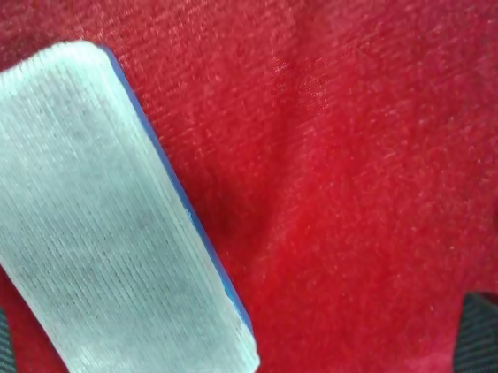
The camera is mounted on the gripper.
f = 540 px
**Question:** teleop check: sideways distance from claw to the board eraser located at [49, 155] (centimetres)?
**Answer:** left by 4.7 cm

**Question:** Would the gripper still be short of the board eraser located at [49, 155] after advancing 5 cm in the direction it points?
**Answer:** no

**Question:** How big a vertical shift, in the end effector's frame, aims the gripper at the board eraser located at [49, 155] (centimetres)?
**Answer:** up by 3.1 cm

